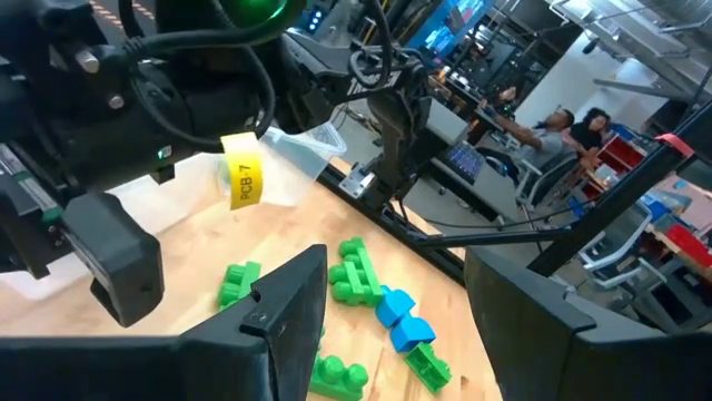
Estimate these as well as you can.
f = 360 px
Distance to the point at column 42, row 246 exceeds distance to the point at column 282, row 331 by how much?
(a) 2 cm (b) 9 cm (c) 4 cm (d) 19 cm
(b)
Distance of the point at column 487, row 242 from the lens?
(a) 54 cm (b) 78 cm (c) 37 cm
(b)
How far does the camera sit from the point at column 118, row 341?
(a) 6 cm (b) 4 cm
(b)
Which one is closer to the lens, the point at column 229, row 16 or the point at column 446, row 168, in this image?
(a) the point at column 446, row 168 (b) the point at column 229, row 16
(b)
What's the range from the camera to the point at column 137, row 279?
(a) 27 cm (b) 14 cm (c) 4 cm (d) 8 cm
(b)
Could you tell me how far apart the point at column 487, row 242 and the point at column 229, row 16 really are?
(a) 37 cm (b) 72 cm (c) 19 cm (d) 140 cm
(b)
